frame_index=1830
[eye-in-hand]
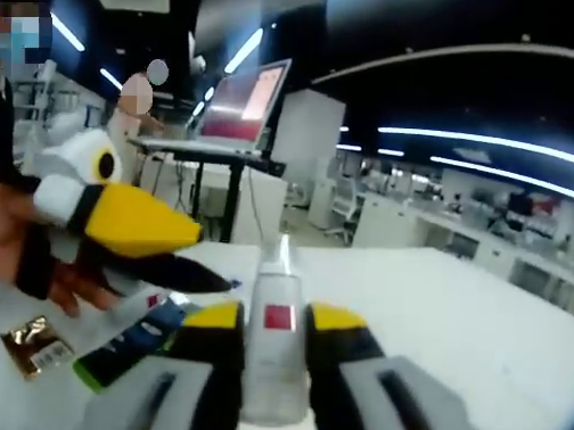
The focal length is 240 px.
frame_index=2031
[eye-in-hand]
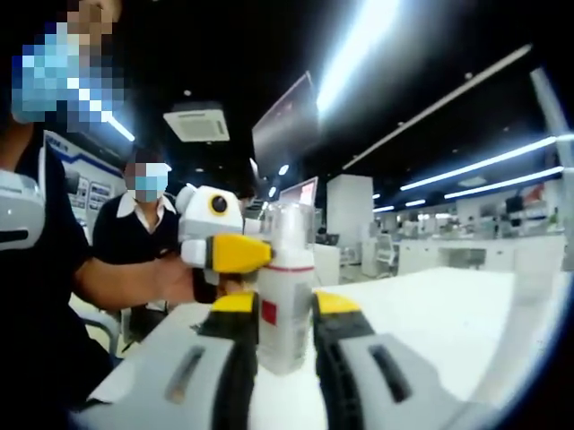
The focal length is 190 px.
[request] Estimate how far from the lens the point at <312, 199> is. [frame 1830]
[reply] It's about 400 centimeters away.
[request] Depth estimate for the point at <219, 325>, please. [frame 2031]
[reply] 7 centimeters.
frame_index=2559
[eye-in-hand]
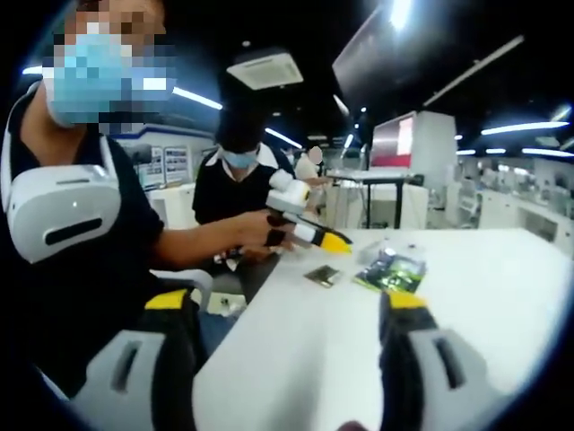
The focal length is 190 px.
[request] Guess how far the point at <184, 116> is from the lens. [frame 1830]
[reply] Roughly 508 centimeters from the viewpoint.
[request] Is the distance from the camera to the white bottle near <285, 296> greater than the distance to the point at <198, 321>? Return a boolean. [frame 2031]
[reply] false
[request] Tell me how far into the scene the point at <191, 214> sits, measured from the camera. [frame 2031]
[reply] Close to 20 centimeters.
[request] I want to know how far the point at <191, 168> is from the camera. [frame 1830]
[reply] Its depth is about 162 centimeters.
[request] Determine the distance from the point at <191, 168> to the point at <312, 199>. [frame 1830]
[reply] Just about 264 centimeters.
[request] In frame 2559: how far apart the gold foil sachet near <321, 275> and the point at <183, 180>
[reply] I'd say 582 centimeters.
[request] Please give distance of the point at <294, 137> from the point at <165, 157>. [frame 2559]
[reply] It's about 395 centimeters.
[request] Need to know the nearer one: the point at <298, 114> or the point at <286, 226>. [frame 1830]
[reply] That's the point at <286, 226>.
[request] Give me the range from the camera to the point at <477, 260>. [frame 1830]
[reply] 159 centimeters from the camera.
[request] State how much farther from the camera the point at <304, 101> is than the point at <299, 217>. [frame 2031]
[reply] It's 58 centimeters farther away.
